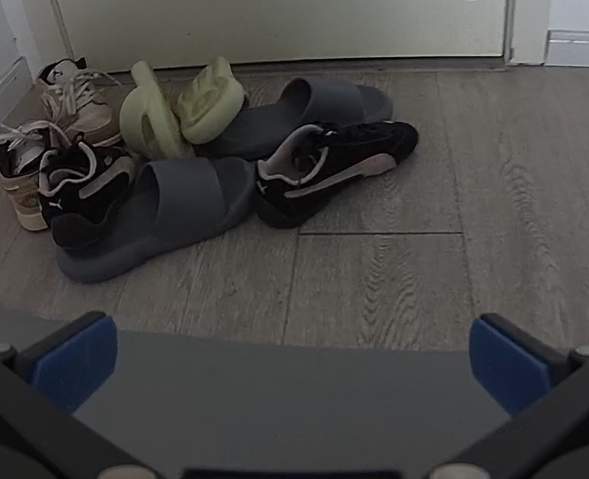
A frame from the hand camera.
Depth of the wood floor near (x=552, y=181) from the viewer? Answer: 684mm, roughly.
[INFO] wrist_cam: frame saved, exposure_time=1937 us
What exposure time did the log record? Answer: The log recorded an exposure time of 1937 us.
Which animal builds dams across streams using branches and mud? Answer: The beaver
Check if the grey slide near (x=164, y=215) is closer to camera than the surface at (x=187, y=27). Answer: yes
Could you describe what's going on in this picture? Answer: Several pairs of shoes, including grey slides, pale yellow-green slip-ons and dark sneakers, are piled on a grey wood-look floor near a pale door. Two gripper fingers with blue pads reach in from the lower corners, above a plain grey area. The lighting is fairly dim.
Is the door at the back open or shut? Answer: It looks shut.
What distance separates the black sneaker near (x=84, y=200) from the camera? Answer: About 627mm from the camera.
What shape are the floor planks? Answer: The planks are long rectangles.
